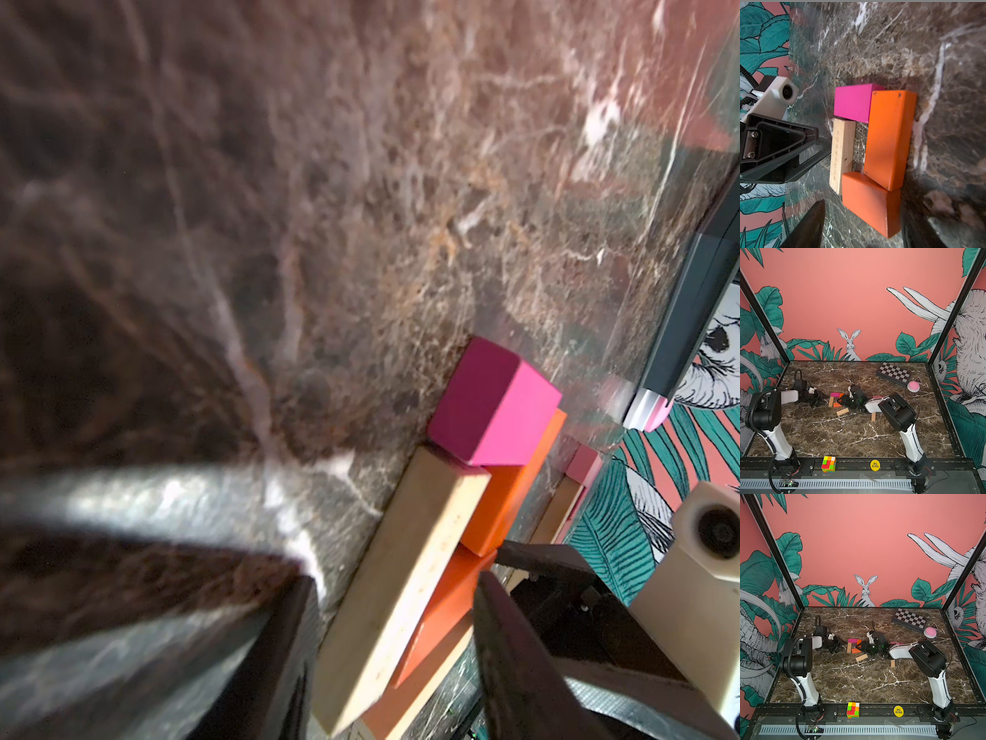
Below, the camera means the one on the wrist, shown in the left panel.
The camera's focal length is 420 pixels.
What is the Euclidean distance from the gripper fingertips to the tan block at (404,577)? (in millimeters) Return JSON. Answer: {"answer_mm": 13}
